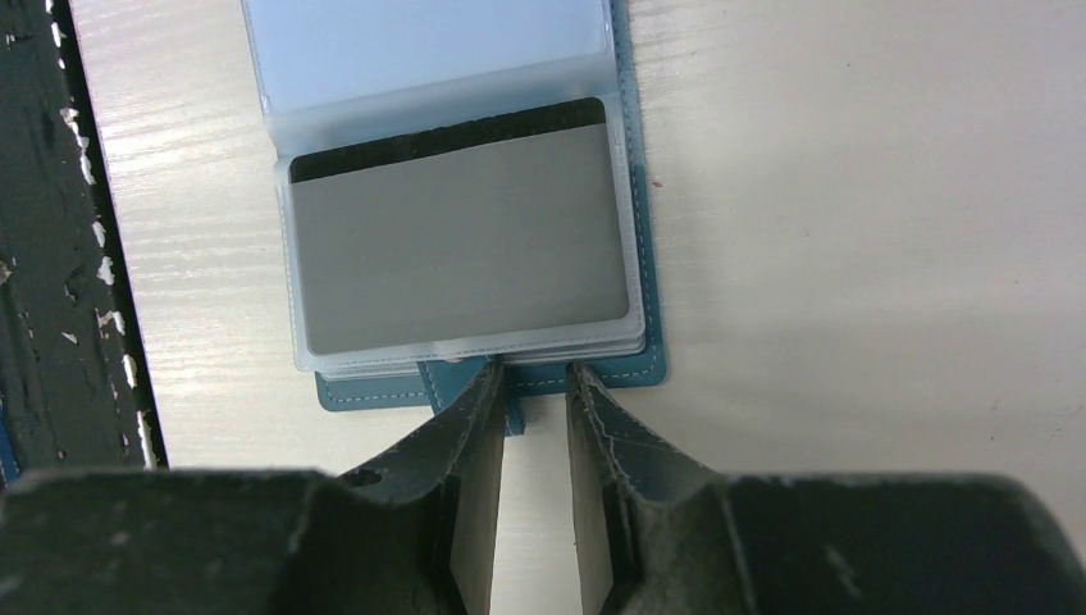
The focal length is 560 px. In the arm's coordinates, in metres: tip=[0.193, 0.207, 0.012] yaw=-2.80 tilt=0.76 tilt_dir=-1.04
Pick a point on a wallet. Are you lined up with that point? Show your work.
Wallet: at (450, 108)
Going straight down, the gripper lands at: (534, 371)
Gap right in the picture ≈ -0.021 m
Gap up in the picture ≈ 0.068 m
Picture right, in the arm's axes = (cos(yaw), sin(yaw)) = (cos(-2.80), sin(-2.80)) = (-0.942, -0.335)
Picture up, in the arm's axes = (-sin(yaw), cos(yaw)) = (0.335, -0.942)
Move = gap right * picture right + gap up * picture up = -0.021 * (-0.942, -0.335) + 0.068 * (0.335, -0.942) = (0.043, -0.057) m
Goal = tip + move = (0.193, 0.207) + (0.043, -0.057) = (0.236, 0.150) m
Distance to move = sqrt(0.043^2 + (-0.057)^2) = 0.071 m
Lined up (within 0.02 m)? 0.071 >= 0.02, so no
